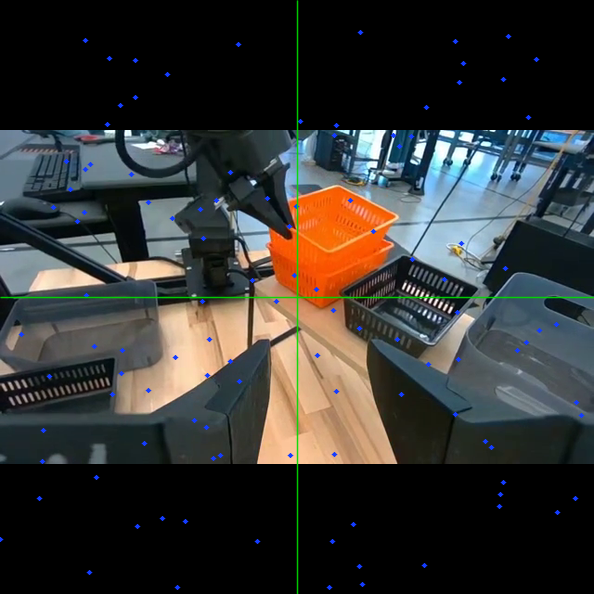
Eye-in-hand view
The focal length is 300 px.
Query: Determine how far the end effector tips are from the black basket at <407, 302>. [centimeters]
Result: 35.2 cm
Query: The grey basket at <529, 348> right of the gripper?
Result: Yes
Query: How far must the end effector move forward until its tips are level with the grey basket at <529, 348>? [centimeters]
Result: 23.0 cm
